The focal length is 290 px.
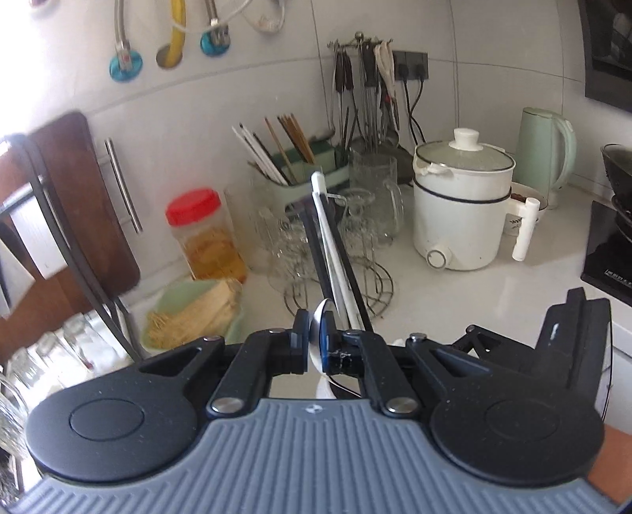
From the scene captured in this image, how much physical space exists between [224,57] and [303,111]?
20.2cm

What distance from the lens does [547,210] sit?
1.912 ft

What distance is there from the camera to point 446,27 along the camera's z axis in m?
0.73

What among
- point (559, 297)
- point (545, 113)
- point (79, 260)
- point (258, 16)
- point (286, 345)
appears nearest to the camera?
point (286, 345)

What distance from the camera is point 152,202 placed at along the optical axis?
448 mm

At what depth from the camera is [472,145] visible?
392 mm

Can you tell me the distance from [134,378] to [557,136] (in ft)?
2.60

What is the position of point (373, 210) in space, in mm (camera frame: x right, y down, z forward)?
(94, -61, 474)

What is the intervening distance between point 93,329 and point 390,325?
44.9 cm

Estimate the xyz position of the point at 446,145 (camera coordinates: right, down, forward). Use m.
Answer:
(0.212, -0.166, 0.425)

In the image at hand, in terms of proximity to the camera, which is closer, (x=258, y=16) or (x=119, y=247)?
(x=119, y=247)

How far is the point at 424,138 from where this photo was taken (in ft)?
2.75

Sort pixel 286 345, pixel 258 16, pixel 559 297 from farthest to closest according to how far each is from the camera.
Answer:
1. pixel 258 16
2. pixel 559 297
3. pixel 286 345

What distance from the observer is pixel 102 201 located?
350 millimetres

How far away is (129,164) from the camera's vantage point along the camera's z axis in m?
0.40

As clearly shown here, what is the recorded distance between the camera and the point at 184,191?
478mm

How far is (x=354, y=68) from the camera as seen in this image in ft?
1.73

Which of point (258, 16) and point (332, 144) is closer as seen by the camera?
point (258, 16)

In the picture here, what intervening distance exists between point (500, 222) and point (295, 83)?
45.8 cm

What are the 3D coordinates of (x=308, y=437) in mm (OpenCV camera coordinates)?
(-1, 36, 48)

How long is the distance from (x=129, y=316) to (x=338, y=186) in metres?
0.46

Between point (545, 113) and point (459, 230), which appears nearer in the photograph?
point (459, 230)

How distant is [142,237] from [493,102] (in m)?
1.10
